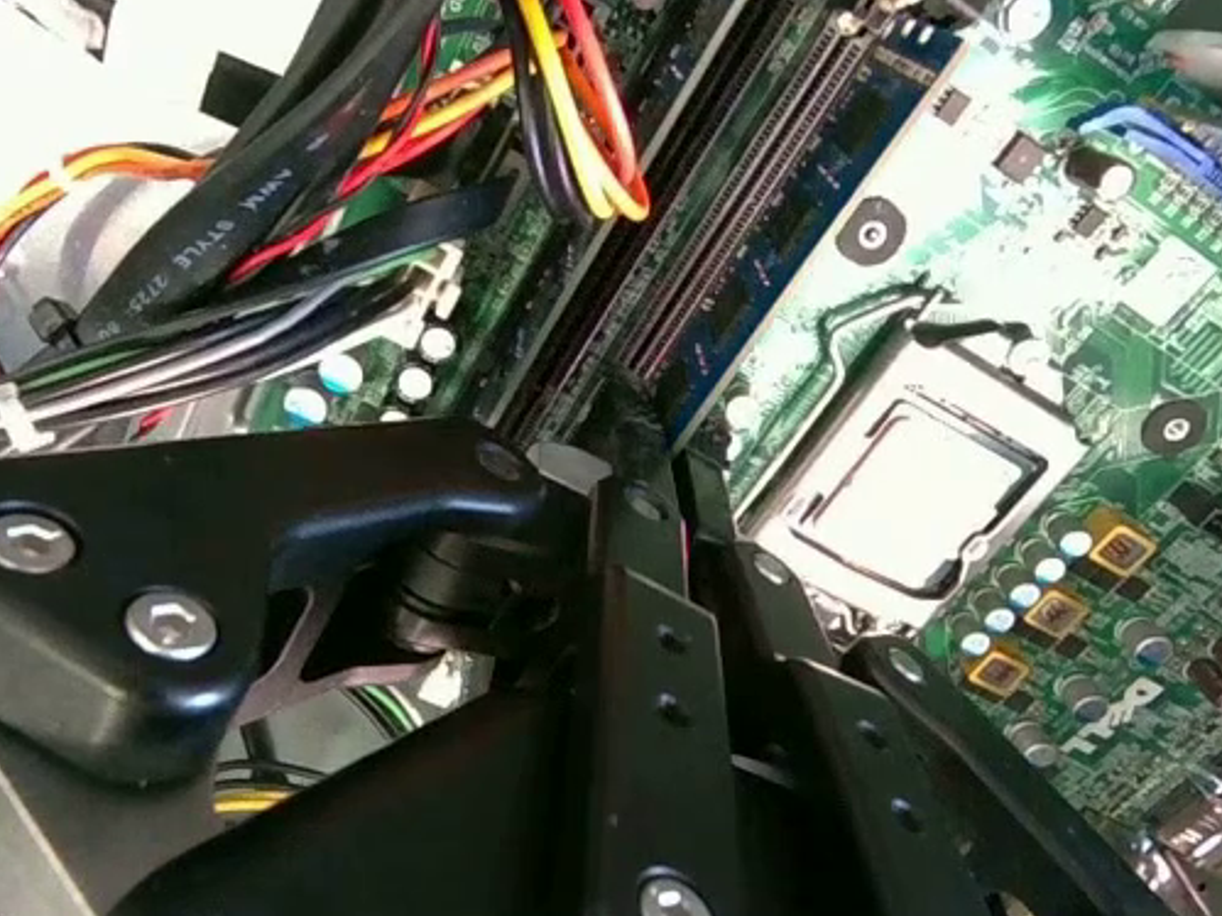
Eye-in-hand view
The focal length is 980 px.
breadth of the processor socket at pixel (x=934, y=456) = 5.4 centimetres
